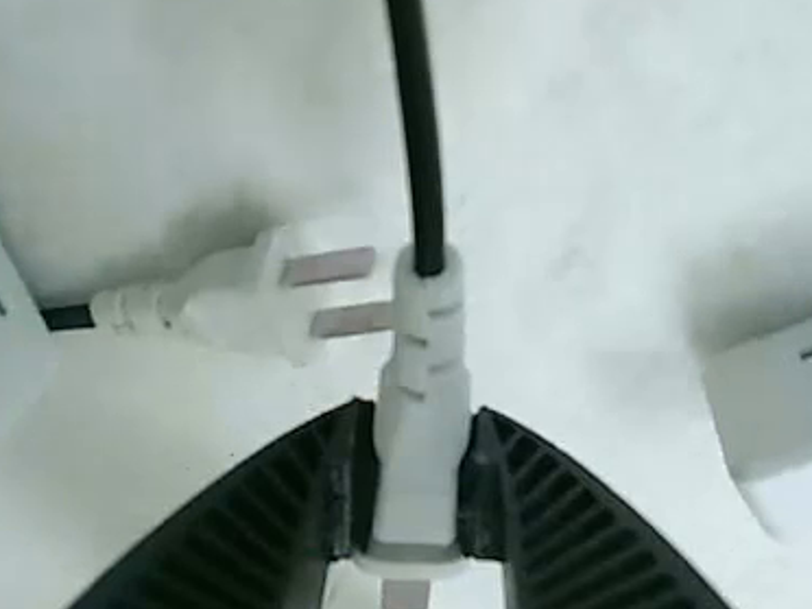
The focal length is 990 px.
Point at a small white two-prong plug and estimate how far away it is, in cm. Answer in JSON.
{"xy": [247, 300], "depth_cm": 15.9}
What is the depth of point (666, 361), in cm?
17.4
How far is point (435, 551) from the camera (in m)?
0.12
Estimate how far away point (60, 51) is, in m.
0.14
